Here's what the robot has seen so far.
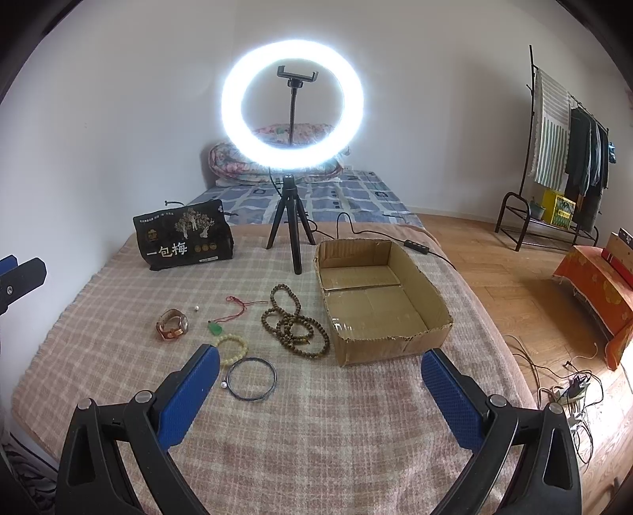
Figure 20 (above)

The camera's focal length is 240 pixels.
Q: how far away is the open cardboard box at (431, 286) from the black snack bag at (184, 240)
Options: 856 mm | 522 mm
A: 522 mm
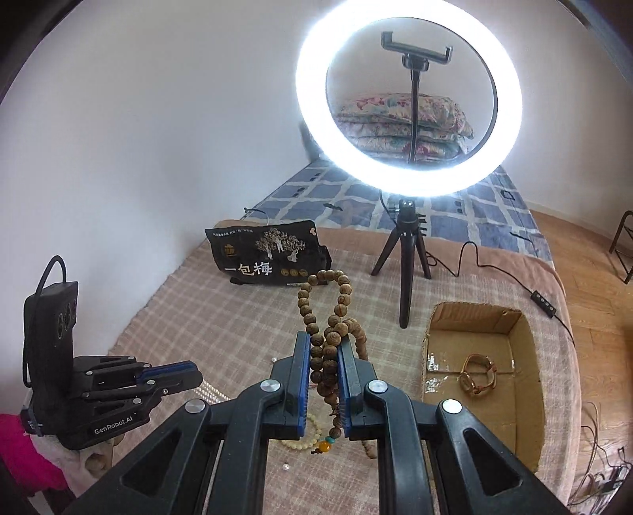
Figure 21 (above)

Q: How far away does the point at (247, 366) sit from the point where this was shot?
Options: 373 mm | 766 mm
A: 373 mm
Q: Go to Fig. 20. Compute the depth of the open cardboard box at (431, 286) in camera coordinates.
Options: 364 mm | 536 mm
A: 364 mm
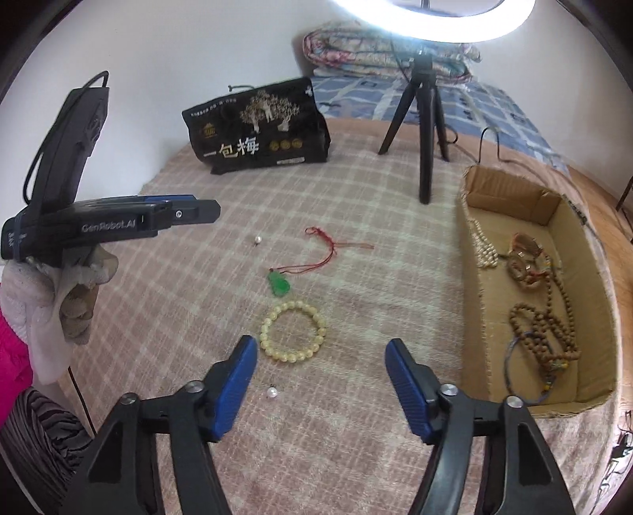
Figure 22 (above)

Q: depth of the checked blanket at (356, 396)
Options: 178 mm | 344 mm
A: 178 mm
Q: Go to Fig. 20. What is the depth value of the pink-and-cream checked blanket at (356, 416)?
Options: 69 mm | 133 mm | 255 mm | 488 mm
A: 255 mm
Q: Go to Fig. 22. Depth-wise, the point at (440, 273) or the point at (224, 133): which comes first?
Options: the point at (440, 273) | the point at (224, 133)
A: the point at (440, 273)
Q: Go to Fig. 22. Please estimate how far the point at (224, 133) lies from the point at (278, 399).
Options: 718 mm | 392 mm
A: 392 mm
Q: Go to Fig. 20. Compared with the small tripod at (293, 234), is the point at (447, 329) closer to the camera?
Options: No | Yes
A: Yes
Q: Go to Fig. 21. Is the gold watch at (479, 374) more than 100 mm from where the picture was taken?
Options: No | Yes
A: Yes
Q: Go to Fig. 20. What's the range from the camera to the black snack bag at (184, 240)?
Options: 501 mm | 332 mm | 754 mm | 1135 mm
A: 501 mm
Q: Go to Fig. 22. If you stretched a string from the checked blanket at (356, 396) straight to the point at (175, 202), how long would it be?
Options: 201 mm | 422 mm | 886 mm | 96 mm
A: 201 mm
